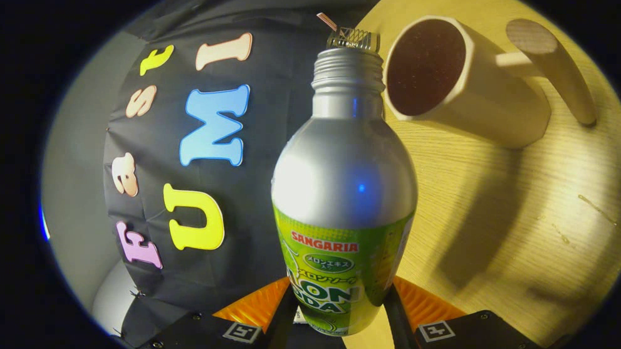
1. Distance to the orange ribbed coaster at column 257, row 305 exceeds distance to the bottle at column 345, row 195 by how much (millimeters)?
The orange ribbed coaster at column 257, row 305 is 28 mm farther back.
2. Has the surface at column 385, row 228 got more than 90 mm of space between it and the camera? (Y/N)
N
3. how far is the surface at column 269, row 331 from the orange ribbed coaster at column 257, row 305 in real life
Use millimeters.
27 mm
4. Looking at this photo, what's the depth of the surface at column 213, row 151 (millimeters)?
It's roughly 743 mm from the lens.
